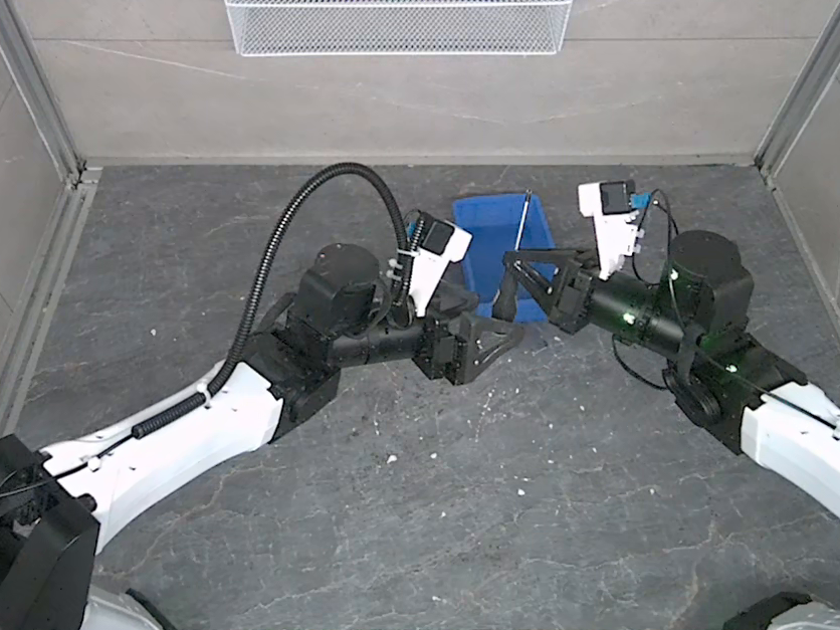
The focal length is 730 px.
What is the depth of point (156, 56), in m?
1.113
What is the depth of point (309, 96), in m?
1.177
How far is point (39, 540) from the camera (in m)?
0.420
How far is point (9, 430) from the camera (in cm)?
95.3
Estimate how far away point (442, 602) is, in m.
0.805
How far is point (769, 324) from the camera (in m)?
1.040
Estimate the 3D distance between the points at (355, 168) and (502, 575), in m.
0.515
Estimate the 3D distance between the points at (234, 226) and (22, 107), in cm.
37.3
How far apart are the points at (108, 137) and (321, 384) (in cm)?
79.0
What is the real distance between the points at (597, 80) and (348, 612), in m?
0.829
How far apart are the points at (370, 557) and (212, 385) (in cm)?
40.0
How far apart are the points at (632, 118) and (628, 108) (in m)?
0.021
